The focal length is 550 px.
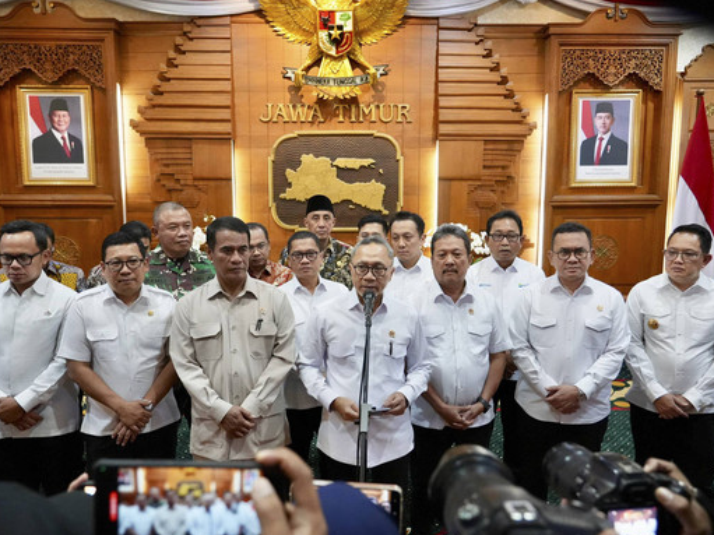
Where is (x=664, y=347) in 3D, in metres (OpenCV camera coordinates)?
(1.47, 0.38, 2.68)

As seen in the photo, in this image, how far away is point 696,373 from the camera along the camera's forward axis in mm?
2621

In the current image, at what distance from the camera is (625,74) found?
600 cm

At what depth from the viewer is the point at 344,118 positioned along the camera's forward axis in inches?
234

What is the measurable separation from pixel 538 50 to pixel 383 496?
5882 mm

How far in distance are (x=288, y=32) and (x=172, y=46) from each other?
4.18ft

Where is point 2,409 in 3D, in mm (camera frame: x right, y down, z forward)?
(-1461, 587, 2207)

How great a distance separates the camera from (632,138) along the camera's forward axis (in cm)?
619

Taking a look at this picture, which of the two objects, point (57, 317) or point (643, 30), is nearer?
point (57, 317)

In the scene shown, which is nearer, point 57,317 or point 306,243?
point 57,317

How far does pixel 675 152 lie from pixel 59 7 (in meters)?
6.81

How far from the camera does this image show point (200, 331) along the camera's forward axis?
7.20 ft

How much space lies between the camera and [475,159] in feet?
19.3

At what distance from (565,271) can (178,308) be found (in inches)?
69.8

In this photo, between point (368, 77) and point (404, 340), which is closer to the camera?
point (404, 340)

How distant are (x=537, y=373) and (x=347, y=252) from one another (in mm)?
1798

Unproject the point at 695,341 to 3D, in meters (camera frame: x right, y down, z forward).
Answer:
(1.59, 0.35, 2.63)

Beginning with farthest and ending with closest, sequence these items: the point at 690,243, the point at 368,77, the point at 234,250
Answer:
the point at 368,77 → the point at 690,243 → the point at 234,250

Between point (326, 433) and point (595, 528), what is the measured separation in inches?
63.3

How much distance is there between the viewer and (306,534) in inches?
31.4

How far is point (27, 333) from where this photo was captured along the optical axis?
229 centimetres

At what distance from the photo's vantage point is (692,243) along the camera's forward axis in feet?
8.63

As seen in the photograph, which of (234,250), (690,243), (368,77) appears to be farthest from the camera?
(368,77)
